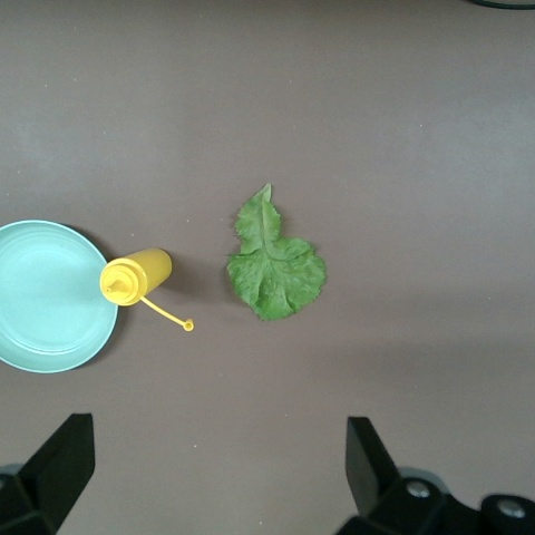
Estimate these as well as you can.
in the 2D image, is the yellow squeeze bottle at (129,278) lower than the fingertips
No.

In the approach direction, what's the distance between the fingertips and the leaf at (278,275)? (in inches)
The leaf at (278,275): 15.5 inches.

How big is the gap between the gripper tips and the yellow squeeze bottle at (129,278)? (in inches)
Looks like 10.8 inches.

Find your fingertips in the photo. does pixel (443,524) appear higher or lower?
In the photo, pixel (443,524) appears lower than the fingertips.

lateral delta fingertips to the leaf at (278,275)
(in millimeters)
My estimate is 47 millimeters right.

